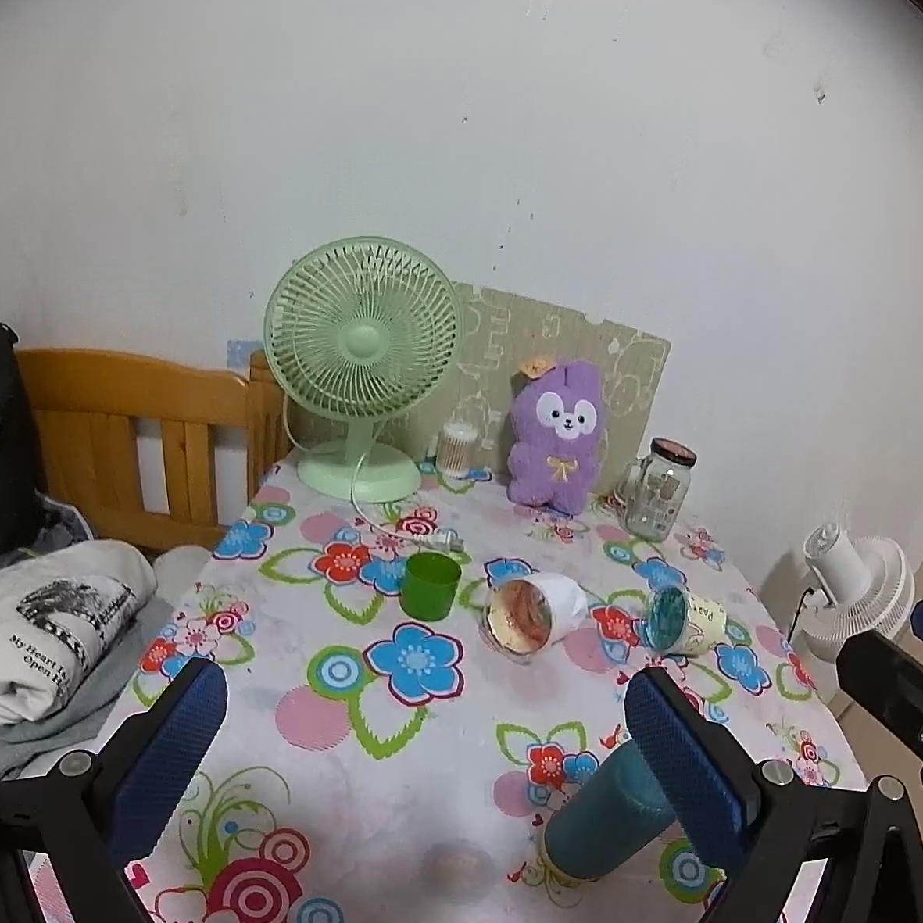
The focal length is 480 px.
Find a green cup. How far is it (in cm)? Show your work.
Pixel: (431, 585)
Opposite edges: (420, 621), (437, 552)
Apparent size = sqrt((437 - 420)^2 + (621 - 552)^2) = 71 px
Physical size ≈ 6.9 cm
Distance from the camera = focal length * physical size / apparent size = 480 * 6.9 / 71 = 46.6 cm
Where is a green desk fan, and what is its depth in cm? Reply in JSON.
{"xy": [363, 370], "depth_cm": 49.5}
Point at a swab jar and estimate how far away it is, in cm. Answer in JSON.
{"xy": [457, 448], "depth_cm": 71.4}
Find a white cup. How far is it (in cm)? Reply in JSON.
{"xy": [531, 609], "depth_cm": 45.2}
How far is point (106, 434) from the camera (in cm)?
72.6
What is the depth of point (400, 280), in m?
0.460
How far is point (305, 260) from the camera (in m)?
0.437
